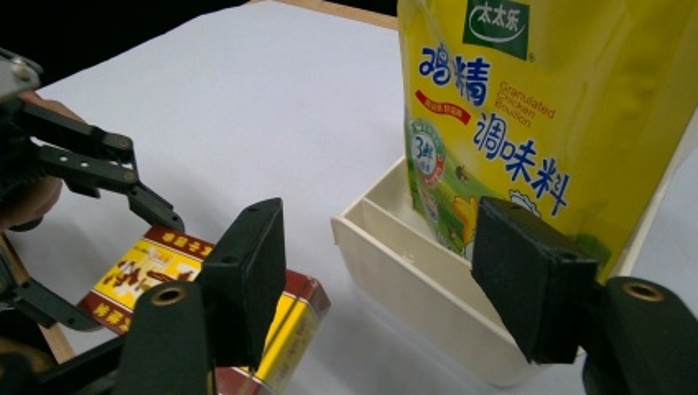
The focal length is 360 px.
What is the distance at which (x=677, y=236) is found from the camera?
10.16 inches

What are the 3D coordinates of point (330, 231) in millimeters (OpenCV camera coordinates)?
(-15, 28, 295)

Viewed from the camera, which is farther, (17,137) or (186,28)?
(186,28)

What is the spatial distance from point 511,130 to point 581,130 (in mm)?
37

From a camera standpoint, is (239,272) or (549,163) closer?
(239,272)

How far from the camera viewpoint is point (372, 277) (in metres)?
0.209

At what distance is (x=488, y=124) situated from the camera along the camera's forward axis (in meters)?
0.162

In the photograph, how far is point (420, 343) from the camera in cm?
22.8

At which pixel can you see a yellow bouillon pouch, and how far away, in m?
[534, 106], 0.133 m

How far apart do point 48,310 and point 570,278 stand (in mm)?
217

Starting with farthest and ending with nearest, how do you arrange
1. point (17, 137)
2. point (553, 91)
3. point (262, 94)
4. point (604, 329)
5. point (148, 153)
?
1. point (262, 94)
2. point (148, 153)
3. point (17, 137)
4. point (553, 91)
5. point (604, 329)

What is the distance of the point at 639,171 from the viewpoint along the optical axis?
101 millimetres

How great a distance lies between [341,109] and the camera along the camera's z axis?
404 mm

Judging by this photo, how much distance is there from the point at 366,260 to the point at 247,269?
133mm

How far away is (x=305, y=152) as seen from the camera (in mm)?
363

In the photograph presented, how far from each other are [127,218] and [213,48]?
0.325 m

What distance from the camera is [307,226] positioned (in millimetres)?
301

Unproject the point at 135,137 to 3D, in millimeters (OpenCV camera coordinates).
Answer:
(-246, -70, 412)
